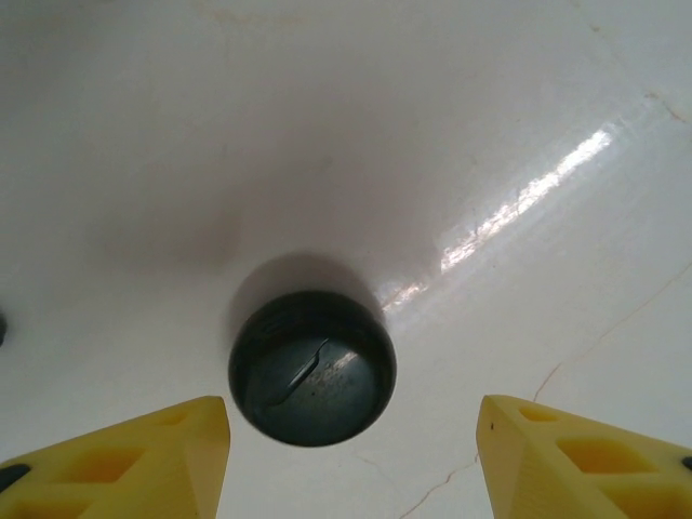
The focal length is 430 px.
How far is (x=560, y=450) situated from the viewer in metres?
0.065

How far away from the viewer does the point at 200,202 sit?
119mm

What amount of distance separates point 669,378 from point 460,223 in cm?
10.0

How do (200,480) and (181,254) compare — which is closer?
(200,480)

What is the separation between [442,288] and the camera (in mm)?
132

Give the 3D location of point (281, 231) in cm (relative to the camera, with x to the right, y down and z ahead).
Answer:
(-1.9, -0.7, 12.3)

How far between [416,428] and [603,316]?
74mm

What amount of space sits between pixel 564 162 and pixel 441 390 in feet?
0.271

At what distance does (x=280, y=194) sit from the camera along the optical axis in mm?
120

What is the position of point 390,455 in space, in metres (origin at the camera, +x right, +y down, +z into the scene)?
(0.016, 0.072, 0.154)

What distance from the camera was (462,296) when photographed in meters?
0.134

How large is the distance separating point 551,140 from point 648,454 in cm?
8.4

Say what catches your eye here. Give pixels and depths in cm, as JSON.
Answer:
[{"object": "round black charging case", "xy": [311, 368], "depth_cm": 11.7}]

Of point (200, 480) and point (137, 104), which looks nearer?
point (200, 480)

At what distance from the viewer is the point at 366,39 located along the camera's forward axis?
10.8 cm

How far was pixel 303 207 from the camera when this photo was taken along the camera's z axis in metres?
0.121

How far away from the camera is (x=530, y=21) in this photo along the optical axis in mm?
108

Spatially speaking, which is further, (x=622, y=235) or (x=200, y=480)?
(x=622, y=235)
